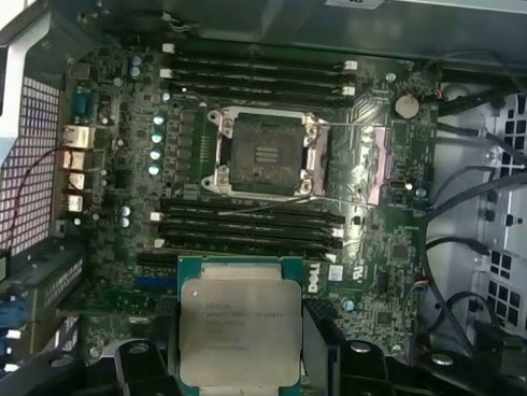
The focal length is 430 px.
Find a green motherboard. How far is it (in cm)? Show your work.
Pixel: (236, 147)
Edges: (83, 197), (424, 208)
Size in pixels = √((424 - 83)² + (208 - 197)²) = 341 px
Physical size ≈ 28.7 cm
Distance = focal length · physical size / size in pixels = 430 · 28.7 / 341 = 36.2 cm
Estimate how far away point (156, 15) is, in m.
0.30
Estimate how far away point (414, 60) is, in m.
0.36
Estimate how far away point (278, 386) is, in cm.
15.1
